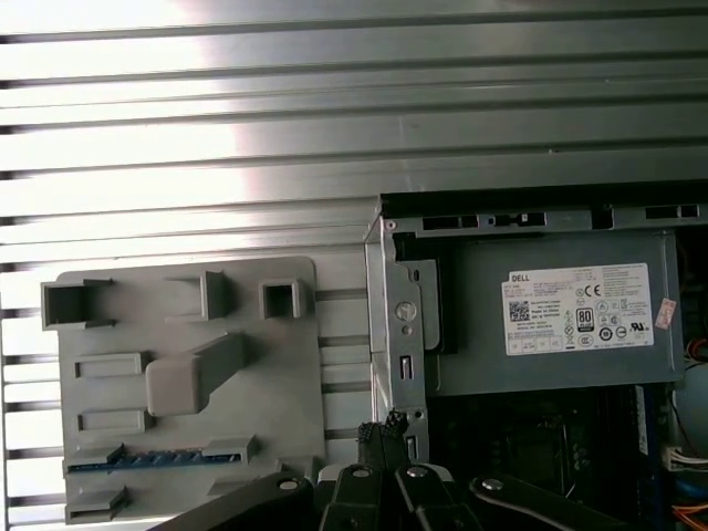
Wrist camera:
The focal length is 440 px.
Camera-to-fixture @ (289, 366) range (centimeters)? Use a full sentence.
The fixture @ (289, 366) sits 37.1 centimetres from the camera.
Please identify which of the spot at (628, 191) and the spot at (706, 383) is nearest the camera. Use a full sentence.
Of the spot at (628, 191) and the spot at (706, 383), the shallower in depth is the spot at (628, 191).
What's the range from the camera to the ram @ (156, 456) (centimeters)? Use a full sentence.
Looking through the camera, the ram @ (156, 456) is about 35.4 centimetres away.
